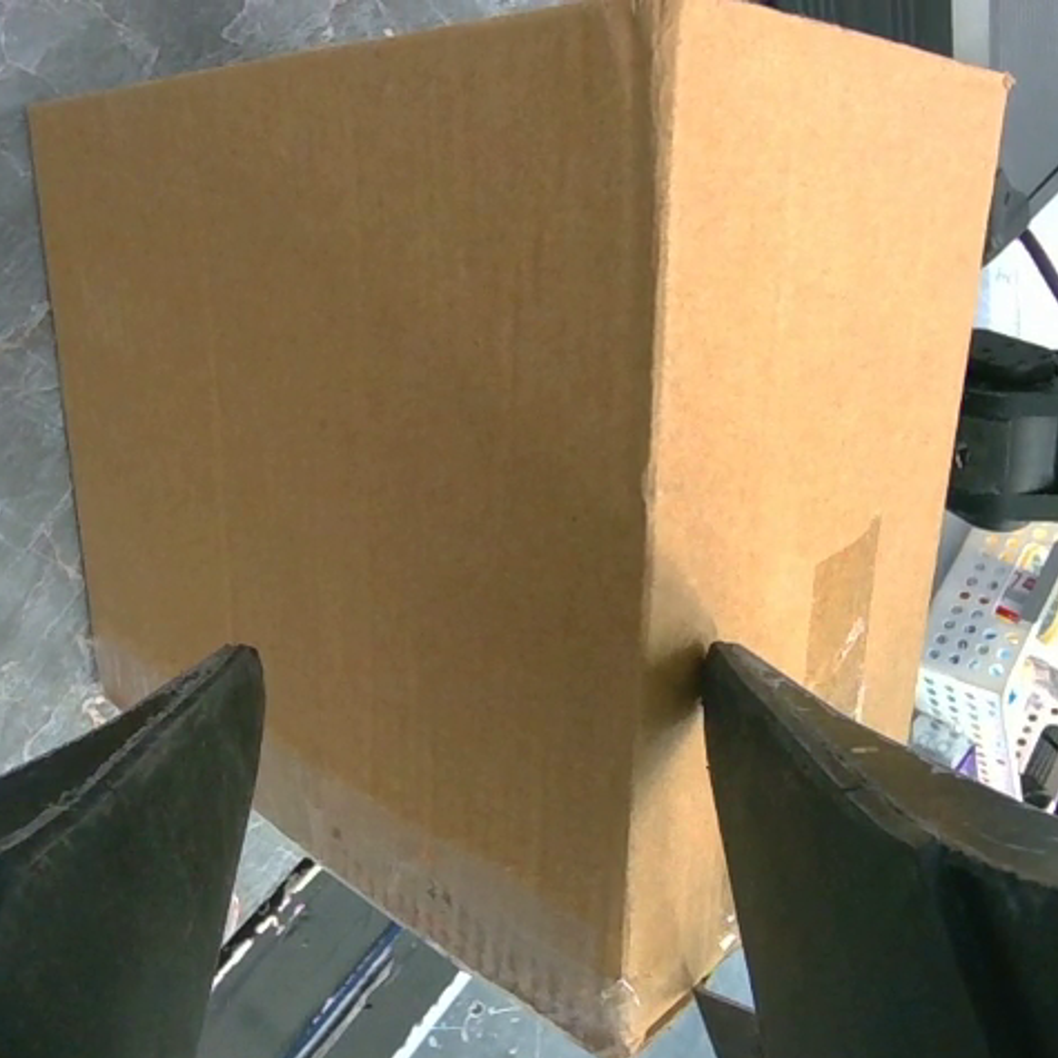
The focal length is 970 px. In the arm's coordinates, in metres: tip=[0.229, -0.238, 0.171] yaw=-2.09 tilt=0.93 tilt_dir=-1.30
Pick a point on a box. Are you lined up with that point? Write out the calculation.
Box: at (517, 279)
Spot straight below the gripper: (458, 650)
Offset right in the image: about 0.002 m
Offset up in the image: about 0.057 m
Image right, in the arm's axes = (cos(yaw), sin(yaw)) = (cos(-2.09), sin(-2.09)) = (-0.496, -0.868)
Image up, in the arm's axes = (-sin(yaw), cos(yaw)) = (0.868, -0.496)
Move = offset right * image right + offset up * image up = 0.002 * (-0.496, -0.868) + 0.057 * (0.868, -0.496) = (0.048, -0.030) m
New position = tip + move = (0.229, -0.238) + (0.048, -0.030) = (0.277, -0.268) m
Distance to move = sqrt(0.048^2 + (-0.030)^2) = 0.057 m
Lined up (within 0.02 m)? 0.057 >= 0.02, so no
